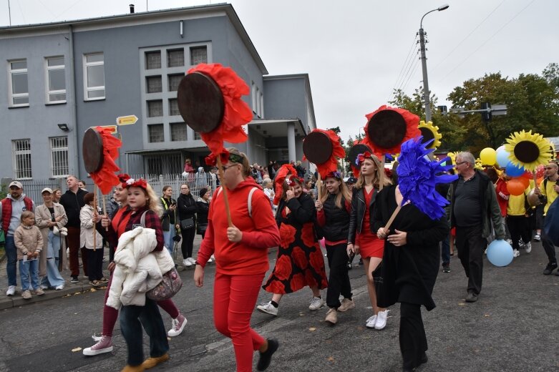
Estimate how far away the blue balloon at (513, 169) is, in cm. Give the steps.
Opposite edges: (505, 166), (523, 174)
Physical size ~ 38.6 cm
Size in pixels = sqrt((523 - 505)**2 + (174 - 166)**2) = 20 px
Focal length ~ 450 px
Depth = focal length * physical size / size in pixels = 450 * 38.6 / 20 = 868.5 cm
